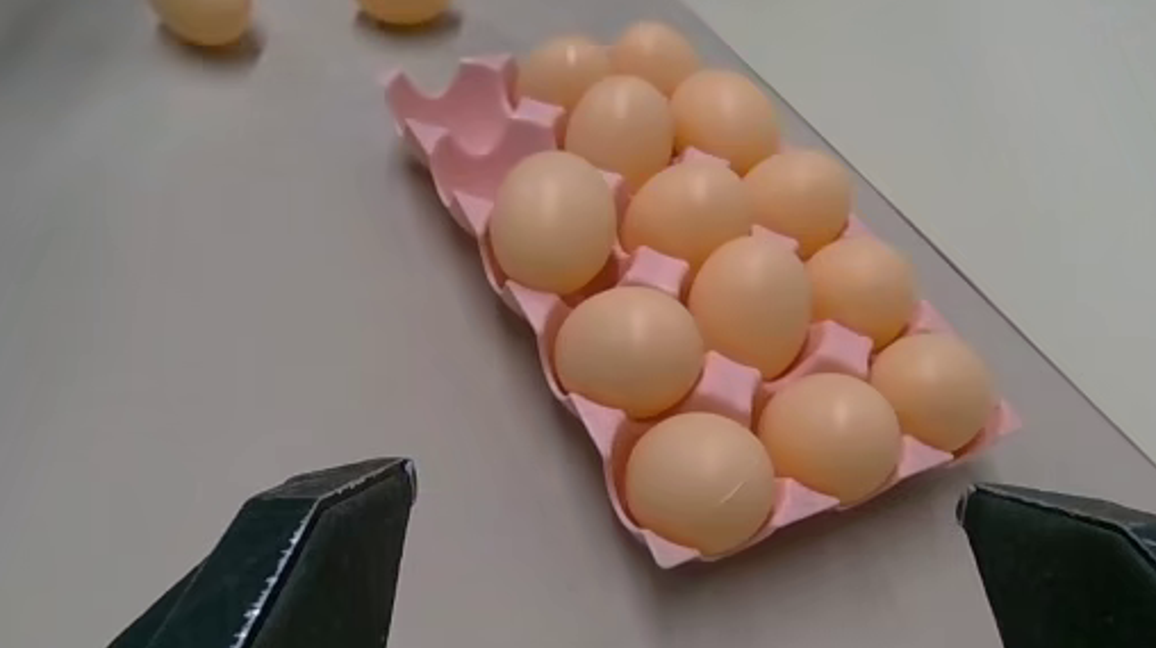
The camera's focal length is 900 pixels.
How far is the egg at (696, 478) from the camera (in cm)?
23.1
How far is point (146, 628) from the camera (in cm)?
6.2
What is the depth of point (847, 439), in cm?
24.7
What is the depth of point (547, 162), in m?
0.278
